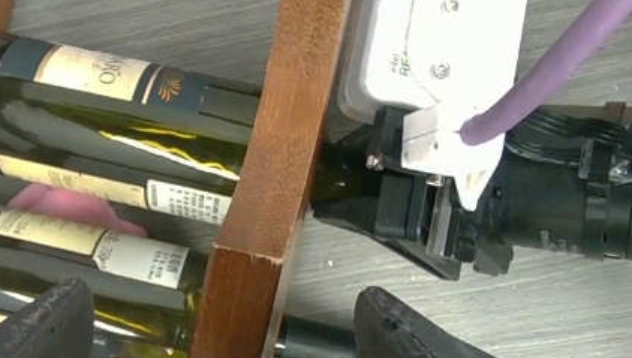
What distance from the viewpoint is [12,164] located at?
12.59 inches

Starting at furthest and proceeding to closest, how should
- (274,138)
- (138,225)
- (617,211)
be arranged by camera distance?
(138,225)
(617,211)
(274,138)

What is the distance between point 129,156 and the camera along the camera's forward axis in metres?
0.31

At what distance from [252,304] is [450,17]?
10.6cm

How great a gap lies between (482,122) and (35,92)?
0.748ft

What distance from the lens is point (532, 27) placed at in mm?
400

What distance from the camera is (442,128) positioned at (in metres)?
0.18

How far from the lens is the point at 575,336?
39.2 centimetres

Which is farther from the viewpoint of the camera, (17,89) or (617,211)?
(17,89)

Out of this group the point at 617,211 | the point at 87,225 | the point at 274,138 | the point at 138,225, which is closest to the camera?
the point at 274,138

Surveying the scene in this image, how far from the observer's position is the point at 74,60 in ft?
1.04

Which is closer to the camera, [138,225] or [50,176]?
[50,176]

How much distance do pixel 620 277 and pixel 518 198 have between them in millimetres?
185

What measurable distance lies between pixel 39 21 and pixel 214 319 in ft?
1.10

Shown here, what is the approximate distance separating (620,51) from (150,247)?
29.0 centimetres

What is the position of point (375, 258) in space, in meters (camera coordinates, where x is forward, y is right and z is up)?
(0.393, 0.034, -0.048)

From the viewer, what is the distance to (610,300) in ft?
1.29

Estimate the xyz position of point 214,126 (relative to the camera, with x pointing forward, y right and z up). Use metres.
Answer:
(0.313, -0.050, 0.025)

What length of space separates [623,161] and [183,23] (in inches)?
10.43

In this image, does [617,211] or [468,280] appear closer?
[617,211]

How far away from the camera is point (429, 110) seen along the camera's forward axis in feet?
0.60

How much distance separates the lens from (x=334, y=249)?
1.289 ft

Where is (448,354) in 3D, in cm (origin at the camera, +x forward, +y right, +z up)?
(10.0, 2.0, -2.7)
